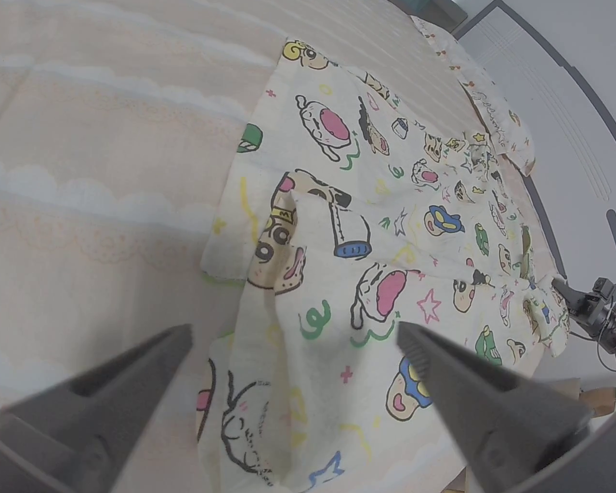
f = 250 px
- depth reading for pixel (250, 10) (m): 0.187
- depth of pixel (516, 203) (m): 0.527
- depth to pixel (391, 380) (m): 0.127
- depth to pixel (162, 406) (m): 0.081
- d(pixel (516, 203), pixel (114, 248)) (m): 0.764
- pixel (294, 54)/pixel (344, 358) farther from lens: pixel (294, 54)
- true distance pixel (162, 406) to pixel (250, 10) (m): 0.329
- pixel (114, 248) z distance from camera (m): 0.088
